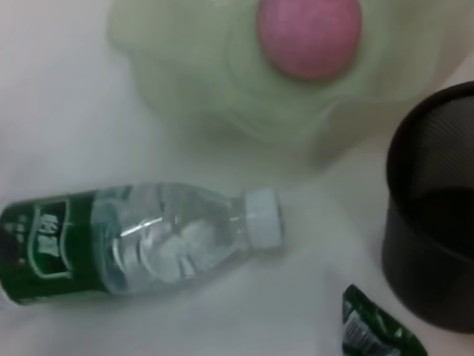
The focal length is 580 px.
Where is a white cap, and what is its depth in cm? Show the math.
Position in the image: (263, 221)
Endpoints: (258, 190), (267, 248)
Apparent span = √((267 - 258)² + (248 - 190)²) = 59 px
Real span ≈ 3.2 cm
Distance from the camera = focal length · real span / apparent span = 580 · 3.2 / 59 = 31.5 cm
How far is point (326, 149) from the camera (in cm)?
36.1
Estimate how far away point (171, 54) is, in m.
0.389
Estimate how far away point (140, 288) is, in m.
0.312
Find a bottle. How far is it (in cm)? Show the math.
Position in the image: (138, 239)
Endpoints: (110, 188), (121, 294)
Apparent span = √((121 - 110)² + (294 - 188)²) = 107 px
Real span ≈ 5.7 cm
Distance from the camera = focal length · real span / apparent span = 580 · 5.7 / 107 = 30.9 cm
